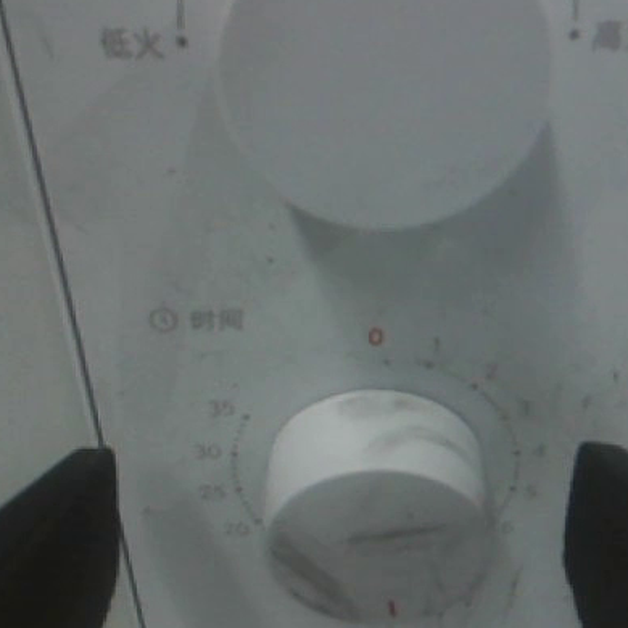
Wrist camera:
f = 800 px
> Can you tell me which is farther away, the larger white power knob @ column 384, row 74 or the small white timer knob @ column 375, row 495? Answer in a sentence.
Of the two, the larger white power knob @ column 384, row 74 and the small white timer knob @ column 375, row 495, the farther is the small white timer knob.
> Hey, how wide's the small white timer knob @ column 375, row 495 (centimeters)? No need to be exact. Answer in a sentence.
Side to side, the width of the small white timer knob @ column 375, row 495 is about 3 centimeters.
